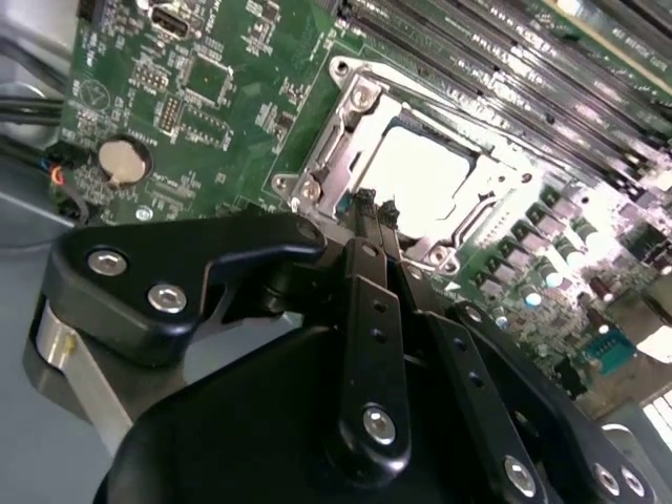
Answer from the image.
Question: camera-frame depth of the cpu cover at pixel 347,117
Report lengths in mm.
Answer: 169

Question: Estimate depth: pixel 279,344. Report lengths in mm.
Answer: 80

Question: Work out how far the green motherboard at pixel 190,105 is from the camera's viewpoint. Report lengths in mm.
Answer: 173

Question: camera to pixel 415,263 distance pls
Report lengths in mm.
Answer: 206

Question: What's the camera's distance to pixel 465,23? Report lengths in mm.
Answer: 151

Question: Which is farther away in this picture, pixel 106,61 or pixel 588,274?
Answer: pixel 588,274

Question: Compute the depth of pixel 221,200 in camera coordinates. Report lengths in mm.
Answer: 196

